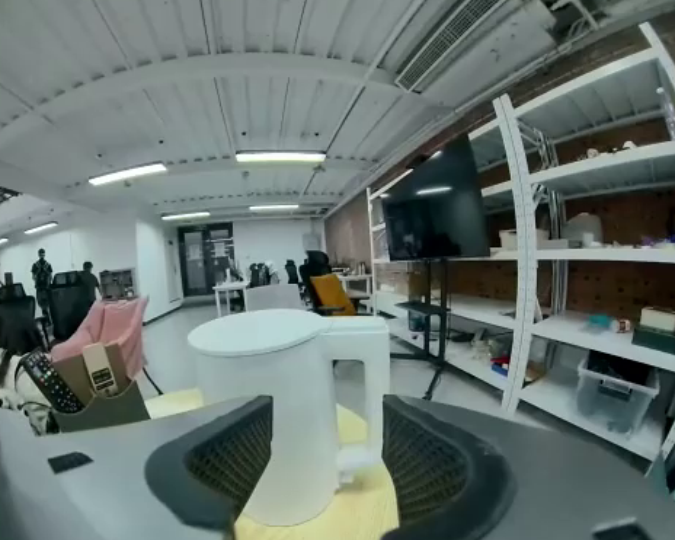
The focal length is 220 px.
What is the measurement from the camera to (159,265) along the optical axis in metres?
4.446

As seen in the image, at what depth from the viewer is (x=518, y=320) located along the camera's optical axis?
3.520ft

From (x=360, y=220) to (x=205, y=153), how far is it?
124.17 inches

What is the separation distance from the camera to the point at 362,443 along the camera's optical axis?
0.668 feet

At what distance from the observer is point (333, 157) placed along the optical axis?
3744 mm

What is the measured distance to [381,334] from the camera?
0.594 ft

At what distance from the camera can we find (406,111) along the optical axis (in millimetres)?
2451

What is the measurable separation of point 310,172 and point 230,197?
7.119 feet

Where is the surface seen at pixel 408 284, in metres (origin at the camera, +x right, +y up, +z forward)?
(0.736, -0.146, 2.227)

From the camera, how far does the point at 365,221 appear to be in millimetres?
4361

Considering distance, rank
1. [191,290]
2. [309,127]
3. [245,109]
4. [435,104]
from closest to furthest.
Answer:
1. [435,104]
2. [245,109]
3. [309,127]
4. [191,290]

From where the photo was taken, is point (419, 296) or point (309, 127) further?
point (309, 127)

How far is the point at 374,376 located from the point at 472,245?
4.095 ft

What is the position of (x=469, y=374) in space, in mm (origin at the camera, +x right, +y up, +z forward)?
(1145, -877, 1611)

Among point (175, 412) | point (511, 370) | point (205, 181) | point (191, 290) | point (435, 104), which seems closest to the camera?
point (175, 412)

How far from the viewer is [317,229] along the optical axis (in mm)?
5646

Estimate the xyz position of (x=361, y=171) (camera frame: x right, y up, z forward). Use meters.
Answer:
(0.460, 1.863, 3.962)

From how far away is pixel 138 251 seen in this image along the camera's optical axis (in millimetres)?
3637

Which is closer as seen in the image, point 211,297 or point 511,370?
point 511,370

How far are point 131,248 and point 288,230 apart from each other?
3633mm

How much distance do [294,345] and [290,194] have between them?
5.647 meters

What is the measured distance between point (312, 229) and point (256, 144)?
9.250 ft

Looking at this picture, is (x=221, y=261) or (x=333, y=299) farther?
(x=221, y=261)
